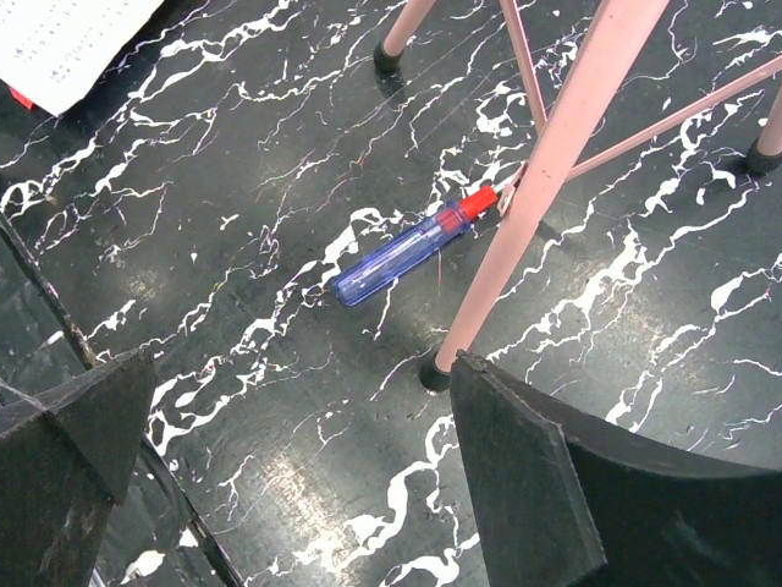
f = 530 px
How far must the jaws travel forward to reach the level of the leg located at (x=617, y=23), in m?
0.062
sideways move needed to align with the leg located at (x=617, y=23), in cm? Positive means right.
8.6
